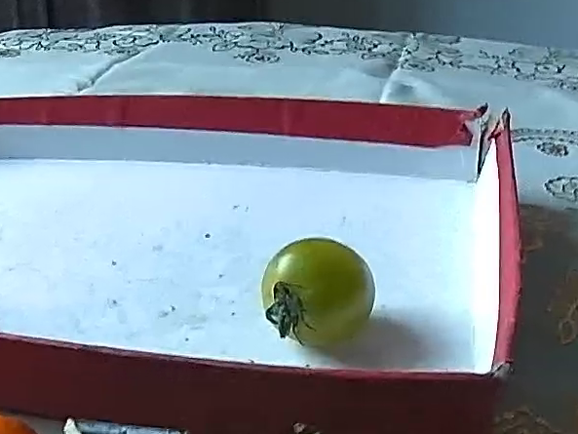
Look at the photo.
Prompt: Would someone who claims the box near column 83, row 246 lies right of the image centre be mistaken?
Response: yes

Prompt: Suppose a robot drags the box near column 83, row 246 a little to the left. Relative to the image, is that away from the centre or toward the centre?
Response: away from the centre

